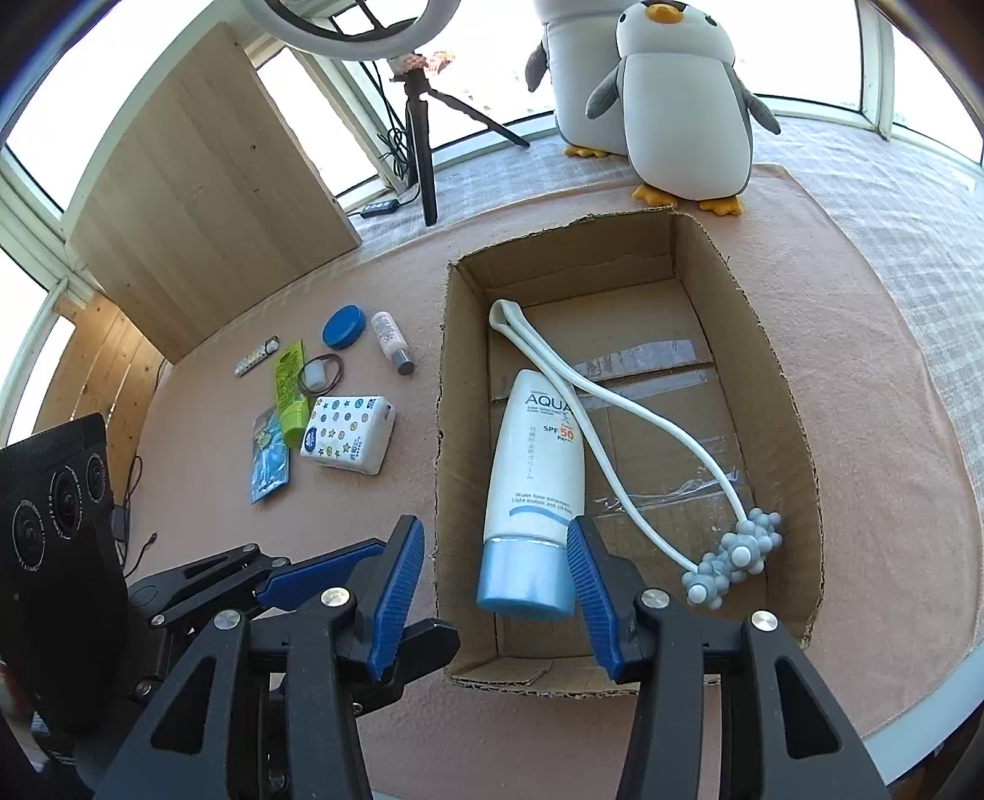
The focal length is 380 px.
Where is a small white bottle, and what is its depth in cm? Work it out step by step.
Position in the image: (538, 468)
Edges: (489, 490), (584, 500)
Size in pixels = √((584 − 489)² + (500 − 490)²) = 96 px
Actual size ≈ 4.7 cm
Depth = focal length × actual size ÷ size in pixels = 380 × 4.7 ÷ 96 = 18.6 cm
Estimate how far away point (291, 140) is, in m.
0.308
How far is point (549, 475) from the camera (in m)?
0.182
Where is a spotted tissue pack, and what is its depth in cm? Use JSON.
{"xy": [346, 434], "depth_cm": 26.6}
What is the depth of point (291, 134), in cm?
30.6
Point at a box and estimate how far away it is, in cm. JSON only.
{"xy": [637, 298], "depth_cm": 25.2}
